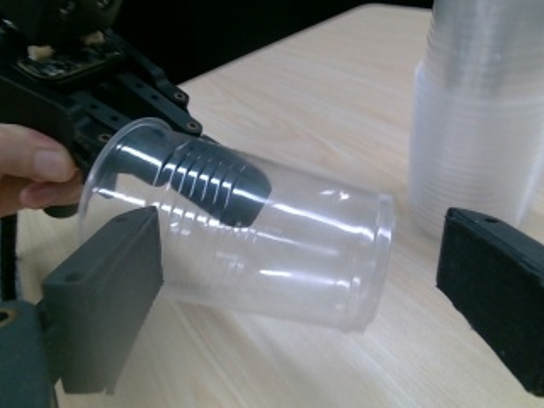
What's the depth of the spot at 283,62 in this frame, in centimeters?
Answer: Around 49.6 centimeters.
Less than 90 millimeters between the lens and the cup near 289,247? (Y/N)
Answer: N.
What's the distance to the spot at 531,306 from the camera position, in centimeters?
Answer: Around 7.1 centimeters.
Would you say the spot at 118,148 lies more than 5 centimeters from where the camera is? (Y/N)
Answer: Y.
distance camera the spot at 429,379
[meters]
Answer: Around 0.167 meters.
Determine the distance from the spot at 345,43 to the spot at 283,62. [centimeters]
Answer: Around 9.2 centimeters.
